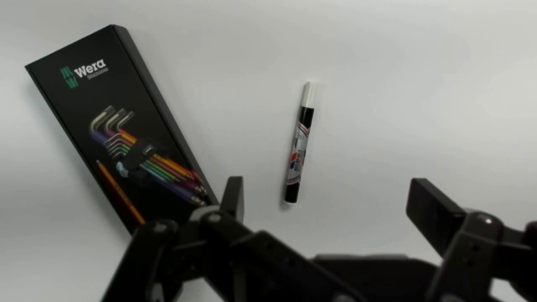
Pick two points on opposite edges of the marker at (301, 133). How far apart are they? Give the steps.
Real size ≈ 14.5 cm
Edge pixels: (288, 203), (311, 82)
Apparent size = √((311 − 288)² + (203 − 82)²) = 123 px
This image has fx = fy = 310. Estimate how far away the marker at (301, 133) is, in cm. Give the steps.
Depth = focal length × real size / apparent size = 310 × 14.5 / 123 = 36.5 cm
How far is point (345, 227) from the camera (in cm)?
39.9
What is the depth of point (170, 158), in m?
0.33
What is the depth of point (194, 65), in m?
0.34
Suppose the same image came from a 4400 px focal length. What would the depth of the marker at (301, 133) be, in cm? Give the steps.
Depth = focal length × real size / apparent size = 4400 × 14.5 / 123 = 518.7 cm
